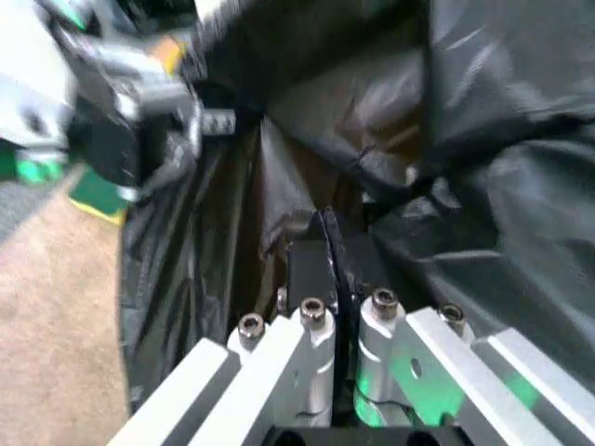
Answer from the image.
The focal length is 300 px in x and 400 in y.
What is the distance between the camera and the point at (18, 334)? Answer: 484 millimeters.
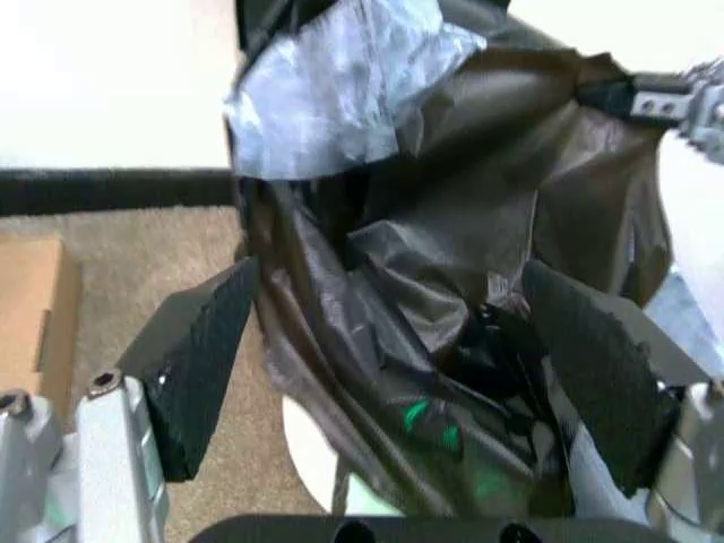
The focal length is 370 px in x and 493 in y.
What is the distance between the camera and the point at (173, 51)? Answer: 392 millimeters.
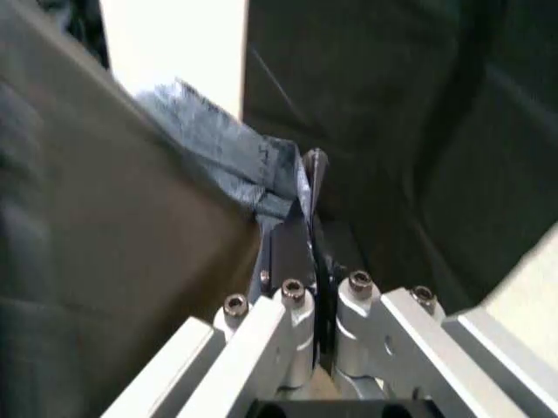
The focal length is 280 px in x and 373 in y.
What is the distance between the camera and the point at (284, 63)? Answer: 287 millimeters.
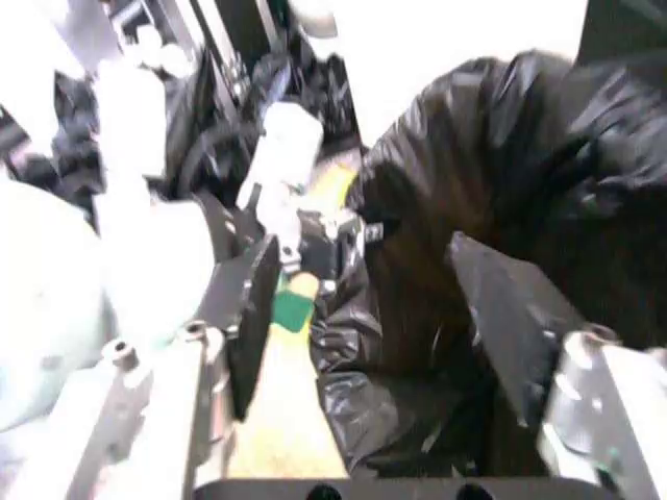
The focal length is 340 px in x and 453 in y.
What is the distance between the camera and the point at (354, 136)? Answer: 929 millimeters.
